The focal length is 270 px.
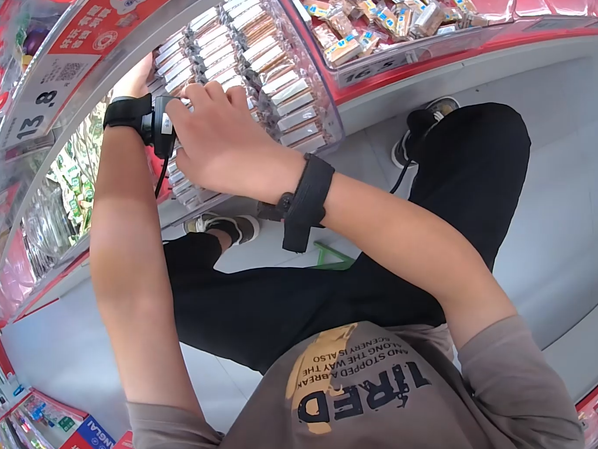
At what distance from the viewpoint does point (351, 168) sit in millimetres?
683

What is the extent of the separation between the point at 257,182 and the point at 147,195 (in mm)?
114

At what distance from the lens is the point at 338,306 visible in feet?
1.20

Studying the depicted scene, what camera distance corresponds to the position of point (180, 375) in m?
0.18

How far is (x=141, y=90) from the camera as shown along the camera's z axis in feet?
0.78

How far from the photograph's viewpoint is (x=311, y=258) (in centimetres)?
76.5

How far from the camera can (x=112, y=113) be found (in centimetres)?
20.8

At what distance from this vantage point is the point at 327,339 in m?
0.31

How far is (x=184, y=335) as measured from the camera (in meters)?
0.38

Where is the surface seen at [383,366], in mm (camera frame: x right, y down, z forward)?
(86, 145, 237)

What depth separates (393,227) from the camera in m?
0.20

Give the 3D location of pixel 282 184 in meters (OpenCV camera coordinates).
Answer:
(-0.012, -0.029, 0.195)

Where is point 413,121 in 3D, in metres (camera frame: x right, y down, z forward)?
(0.241, -0.216, 0.497)

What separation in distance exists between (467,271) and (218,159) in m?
0.23

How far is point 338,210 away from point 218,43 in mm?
248

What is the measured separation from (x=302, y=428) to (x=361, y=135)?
671 millimetres
